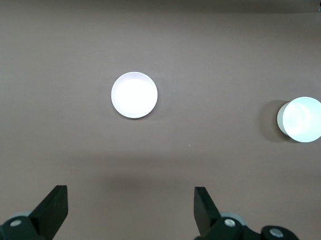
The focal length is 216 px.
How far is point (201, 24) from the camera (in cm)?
58.9
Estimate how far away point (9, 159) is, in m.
0.591
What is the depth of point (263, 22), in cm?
58.7
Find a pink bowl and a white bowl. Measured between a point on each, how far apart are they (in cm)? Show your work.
Pink bowl: at (134, 95), depth ≈ 58.5 cm
White bowl: at (300, 120), depth ≈ 58.4 cm
Gap in the image plane ≈ 46.1 cm
Depth gap = 58.5 - 58.4 = 0.1 cm
Straight-line distance = sqrt(gap in the image plane^2 + depth gap^2) = sqrt(46.1^2 + 0.1^2) = 46.1 cm
